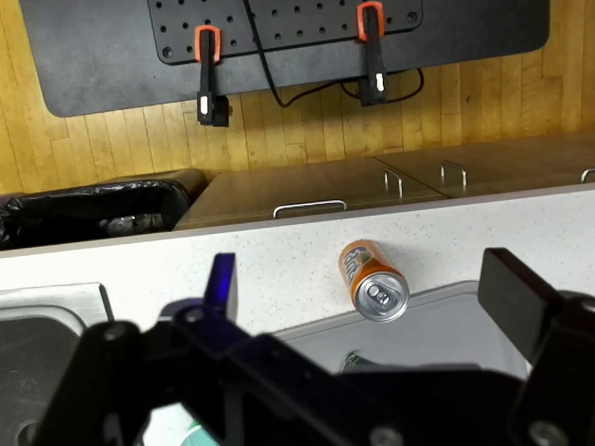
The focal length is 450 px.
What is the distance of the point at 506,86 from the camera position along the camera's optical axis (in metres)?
1.464

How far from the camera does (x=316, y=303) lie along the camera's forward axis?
0.556 meters

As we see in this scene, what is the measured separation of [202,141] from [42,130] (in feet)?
1.604

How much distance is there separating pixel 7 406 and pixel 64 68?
19.04 inches

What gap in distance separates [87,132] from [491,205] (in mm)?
1227

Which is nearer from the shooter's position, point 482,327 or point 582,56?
point 482,327

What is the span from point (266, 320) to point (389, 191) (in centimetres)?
40.3

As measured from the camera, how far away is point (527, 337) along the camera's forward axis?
5.28 inches

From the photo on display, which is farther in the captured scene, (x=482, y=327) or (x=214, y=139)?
(x=214, y=139)

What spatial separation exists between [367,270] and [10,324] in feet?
1.563

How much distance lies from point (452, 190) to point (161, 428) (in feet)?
1.943

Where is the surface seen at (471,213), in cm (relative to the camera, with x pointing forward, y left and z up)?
(53.9, -20.1, 1.1)

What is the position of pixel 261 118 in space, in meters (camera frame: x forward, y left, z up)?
(1.405, 0.114, 0.324)

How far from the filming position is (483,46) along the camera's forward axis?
0.542 metres

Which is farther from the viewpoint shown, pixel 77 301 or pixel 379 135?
pixel 379 135

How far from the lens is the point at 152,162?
4.613ft

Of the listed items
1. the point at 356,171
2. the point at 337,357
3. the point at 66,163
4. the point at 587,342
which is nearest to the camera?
the point at 587,342

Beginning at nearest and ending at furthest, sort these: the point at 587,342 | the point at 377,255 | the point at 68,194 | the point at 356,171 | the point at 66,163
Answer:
the point at 587,342 → the point at 377,255 → the point at 68,194 → the point at 356,171 → the point at 66,163

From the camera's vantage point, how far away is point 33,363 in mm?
621

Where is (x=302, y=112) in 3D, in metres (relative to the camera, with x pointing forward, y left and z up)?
(1.413, -0.013, 0.344)

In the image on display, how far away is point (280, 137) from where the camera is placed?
1.426 meters

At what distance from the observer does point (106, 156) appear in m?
1.387

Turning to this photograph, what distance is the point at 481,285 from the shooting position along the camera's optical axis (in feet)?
0.537
